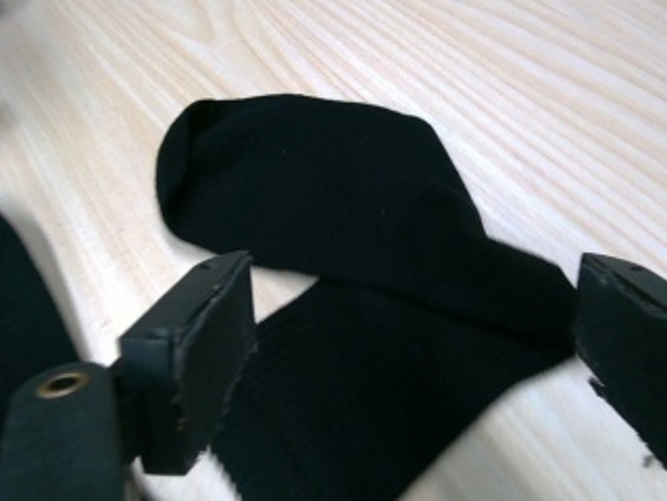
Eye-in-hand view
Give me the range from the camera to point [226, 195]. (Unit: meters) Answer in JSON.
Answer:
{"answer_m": 0.20}
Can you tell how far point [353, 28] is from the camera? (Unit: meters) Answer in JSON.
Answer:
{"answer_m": 0.23}
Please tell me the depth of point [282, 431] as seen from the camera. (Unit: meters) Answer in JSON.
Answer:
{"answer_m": 0.15}
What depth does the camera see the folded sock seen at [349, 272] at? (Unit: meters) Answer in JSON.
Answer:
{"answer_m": 0.17}
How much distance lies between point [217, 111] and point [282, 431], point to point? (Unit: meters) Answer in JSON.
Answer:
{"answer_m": 0.14}
